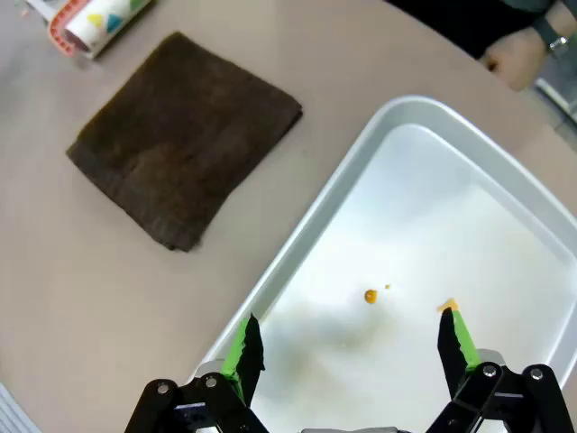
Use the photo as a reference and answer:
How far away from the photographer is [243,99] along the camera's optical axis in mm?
257

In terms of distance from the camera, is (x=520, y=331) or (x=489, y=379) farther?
(x=520, y=331)

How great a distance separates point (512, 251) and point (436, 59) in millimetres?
198

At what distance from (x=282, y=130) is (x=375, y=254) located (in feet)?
0.399

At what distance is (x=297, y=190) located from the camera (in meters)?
0.255

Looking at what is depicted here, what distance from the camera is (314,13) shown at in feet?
0.932

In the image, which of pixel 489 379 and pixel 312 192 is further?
pixel 312 192

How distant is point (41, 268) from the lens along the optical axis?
0.817ft

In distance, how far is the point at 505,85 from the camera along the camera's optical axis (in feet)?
0.892

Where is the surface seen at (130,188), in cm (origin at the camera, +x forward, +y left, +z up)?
(23.9, 12.1, 3.0)

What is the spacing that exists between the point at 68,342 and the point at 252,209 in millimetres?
206

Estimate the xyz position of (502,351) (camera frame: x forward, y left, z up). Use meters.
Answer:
(0.229, -0.192, -0.109)

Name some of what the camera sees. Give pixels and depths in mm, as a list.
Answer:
- silver tray (505, 180): 249 mm

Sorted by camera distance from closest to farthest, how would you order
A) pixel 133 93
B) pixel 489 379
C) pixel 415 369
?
pixel 489 379 < pixel 415 369 < pixel 133 93

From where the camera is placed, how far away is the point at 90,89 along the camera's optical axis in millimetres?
277

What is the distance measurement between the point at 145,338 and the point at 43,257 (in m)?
0.130

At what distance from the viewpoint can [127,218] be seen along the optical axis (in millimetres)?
254

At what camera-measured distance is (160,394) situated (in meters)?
0.083
